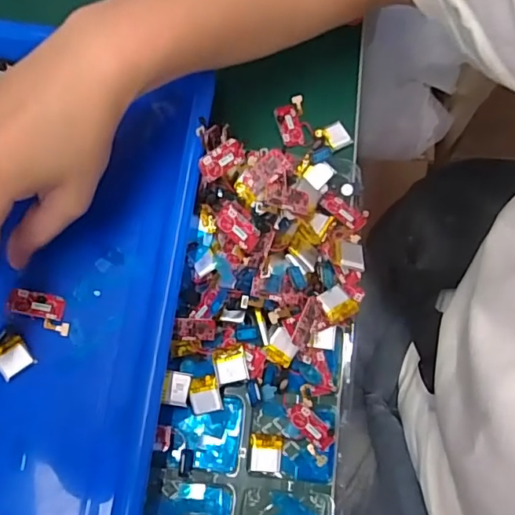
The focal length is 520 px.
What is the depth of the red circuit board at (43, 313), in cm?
29.8
